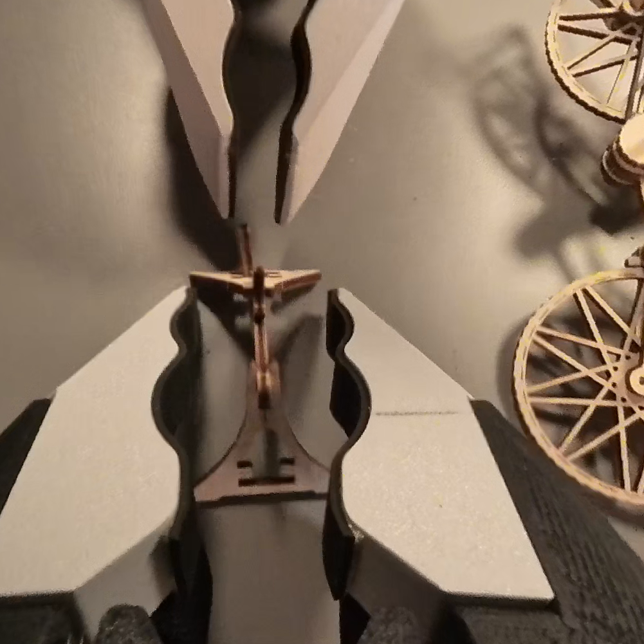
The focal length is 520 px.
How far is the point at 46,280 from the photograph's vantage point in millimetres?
150

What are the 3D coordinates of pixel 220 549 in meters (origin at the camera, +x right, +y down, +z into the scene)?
(-0.028, 0.060, 0.133)

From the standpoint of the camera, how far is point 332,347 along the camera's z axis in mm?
128

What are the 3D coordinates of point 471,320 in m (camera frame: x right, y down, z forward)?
(0.044, 0.000, 0.167)

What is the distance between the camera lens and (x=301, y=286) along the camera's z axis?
16.0 centimetres

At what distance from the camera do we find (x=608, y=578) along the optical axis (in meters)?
0.068

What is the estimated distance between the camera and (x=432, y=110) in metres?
0.193

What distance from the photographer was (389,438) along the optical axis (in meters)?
0.087

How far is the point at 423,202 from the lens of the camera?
7.05 inches

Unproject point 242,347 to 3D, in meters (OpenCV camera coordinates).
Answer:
(-0.025, 0.008, 0.152)

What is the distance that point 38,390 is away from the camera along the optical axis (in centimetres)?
13.9

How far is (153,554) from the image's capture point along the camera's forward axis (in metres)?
0.065
